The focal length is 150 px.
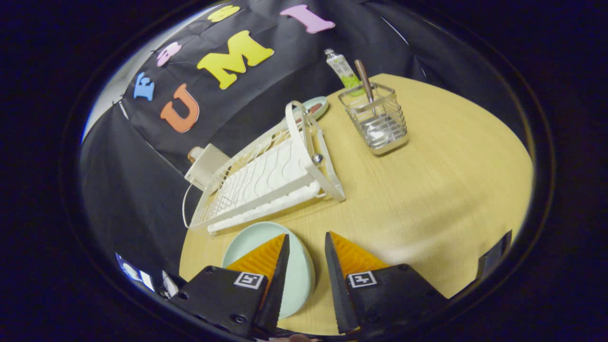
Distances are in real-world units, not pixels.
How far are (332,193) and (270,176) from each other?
7.50 inches

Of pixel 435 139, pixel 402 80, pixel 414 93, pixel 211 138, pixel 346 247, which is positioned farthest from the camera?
pixel 211 138

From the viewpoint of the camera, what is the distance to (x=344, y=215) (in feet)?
0.581

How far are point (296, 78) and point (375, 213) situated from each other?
2.395 ft

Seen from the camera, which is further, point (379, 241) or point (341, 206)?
point (341, 206)

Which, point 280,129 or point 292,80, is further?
point 292,80

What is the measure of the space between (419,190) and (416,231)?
0.055m

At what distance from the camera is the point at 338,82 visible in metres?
0.614

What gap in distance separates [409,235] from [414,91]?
1.438ft

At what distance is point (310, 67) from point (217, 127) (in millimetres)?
610

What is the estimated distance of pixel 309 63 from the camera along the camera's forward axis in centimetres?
53.3

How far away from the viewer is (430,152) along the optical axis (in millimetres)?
161

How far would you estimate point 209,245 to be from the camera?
32.7 cm

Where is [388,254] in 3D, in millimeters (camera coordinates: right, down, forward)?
(77, 90, 113)

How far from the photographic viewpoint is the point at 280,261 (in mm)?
92

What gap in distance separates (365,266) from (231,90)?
2.833ft

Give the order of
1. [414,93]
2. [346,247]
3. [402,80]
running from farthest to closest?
1. [402,80]
2. [414,93]
3. [346,247]

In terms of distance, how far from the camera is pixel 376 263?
8.1 centimetres

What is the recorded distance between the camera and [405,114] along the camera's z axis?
9.66 inches

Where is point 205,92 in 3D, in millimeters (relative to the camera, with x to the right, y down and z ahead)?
(-545, -499, 553)

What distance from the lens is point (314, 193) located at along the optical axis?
186 mm

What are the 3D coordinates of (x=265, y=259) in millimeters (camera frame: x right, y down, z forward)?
(-31, 72, 92)

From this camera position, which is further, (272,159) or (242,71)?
(242,71)
